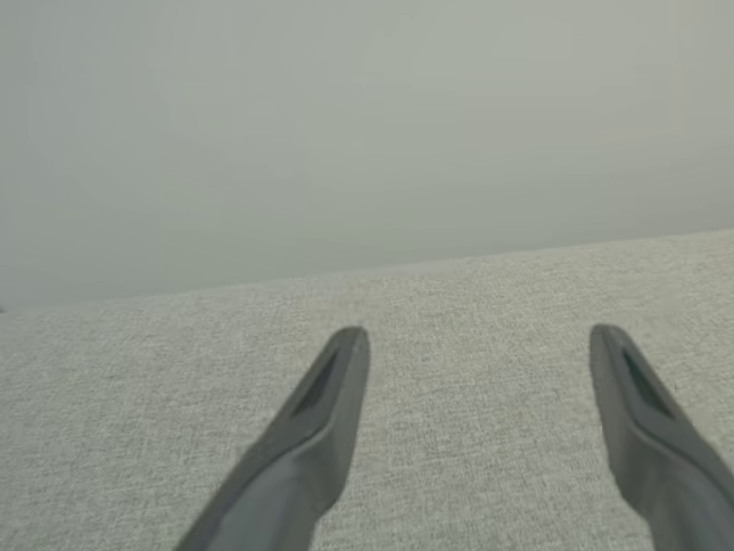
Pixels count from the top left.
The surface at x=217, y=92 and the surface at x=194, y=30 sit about 5.0 centimeters from each other.
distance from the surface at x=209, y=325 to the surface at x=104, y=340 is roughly 5.0 centimeters
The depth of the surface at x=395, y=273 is 32.1 centimeters.
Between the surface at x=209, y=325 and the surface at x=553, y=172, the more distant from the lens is the surface at x=553, y=172.
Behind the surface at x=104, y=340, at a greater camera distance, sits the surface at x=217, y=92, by 22.0 centimeters.
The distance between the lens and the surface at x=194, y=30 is 48.4 centimeters.
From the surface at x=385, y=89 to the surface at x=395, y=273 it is 24.8 centimeters.
